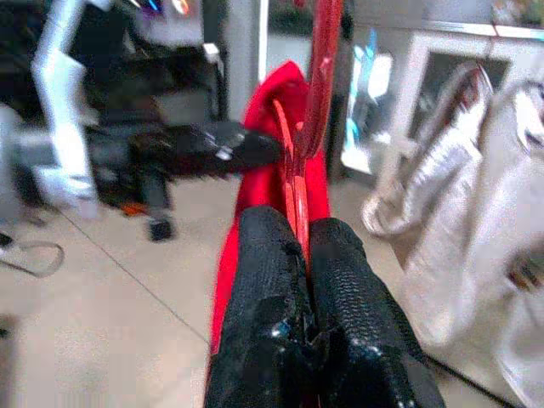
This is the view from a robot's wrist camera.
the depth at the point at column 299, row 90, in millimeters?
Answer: Approximately 180 mm.
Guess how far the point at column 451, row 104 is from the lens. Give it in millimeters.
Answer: Somewhere near 681 mm.
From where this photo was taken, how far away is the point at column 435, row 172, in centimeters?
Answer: About 57.9 cm.
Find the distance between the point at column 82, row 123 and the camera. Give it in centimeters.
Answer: The depth is 16.3 cm.
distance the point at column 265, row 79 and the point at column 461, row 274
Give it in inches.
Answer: Roughly 25.0 in in a straight line.
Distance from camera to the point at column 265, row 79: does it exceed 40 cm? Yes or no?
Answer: No
